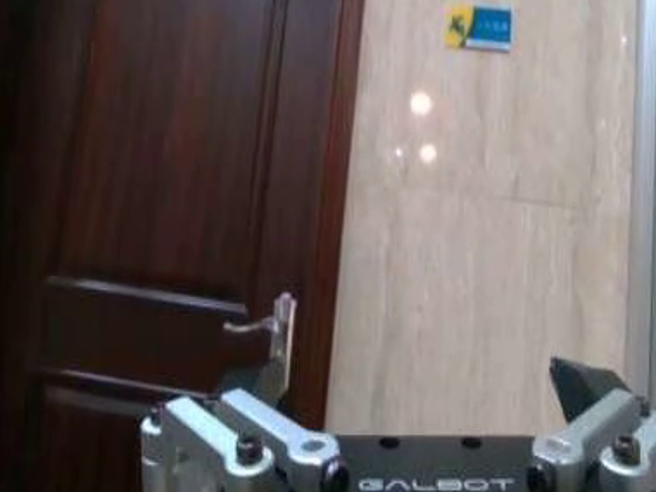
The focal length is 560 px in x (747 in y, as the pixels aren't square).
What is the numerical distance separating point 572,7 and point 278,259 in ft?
2.129

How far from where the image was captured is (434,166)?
37.90 inches

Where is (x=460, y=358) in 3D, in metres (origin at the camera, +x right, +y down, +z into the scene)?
(0.220, 0.139, 0.922)

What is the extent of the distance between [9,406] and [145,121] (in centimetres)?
47.9

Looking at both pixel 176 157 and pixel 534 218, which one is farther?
pixel 176 157

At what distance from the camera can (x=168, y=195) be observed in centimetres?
113.7

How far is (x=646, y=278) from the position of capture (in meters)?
0.853

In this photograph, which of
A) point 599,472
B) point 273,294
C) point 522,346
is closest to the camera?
point 599,472

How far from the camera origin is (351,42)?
3.252 feet

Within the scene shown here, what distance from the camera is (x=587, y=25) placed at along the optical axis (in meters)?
0.943

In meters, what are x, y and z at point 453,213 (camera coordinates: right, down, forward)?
(0.217, -0.044, 0.949)

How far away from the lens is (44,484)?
112.1 cm

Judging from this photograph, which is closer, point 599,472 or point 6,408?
point 599,472

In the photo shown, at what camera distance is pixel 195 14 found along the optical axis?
116.6 cm

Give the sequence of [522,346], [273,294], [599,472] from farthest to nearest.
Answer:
[273,294] > [522,346] > [599,472]

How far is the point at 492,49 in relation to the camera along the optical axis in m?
0.968

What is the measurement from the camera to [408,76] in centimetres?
98.7

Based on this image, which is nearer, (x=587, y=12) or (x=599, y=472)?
(x=599, y=472)

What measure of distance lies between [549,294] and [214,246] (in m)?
0.625

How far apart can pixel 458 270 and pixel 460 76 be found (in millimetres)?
261

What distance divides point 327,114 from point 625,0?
22.17 inches

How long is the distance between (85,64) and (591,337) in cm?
106.1

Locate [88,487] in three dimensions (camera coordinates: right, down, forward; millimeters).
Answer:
(-437, 331, 1105)
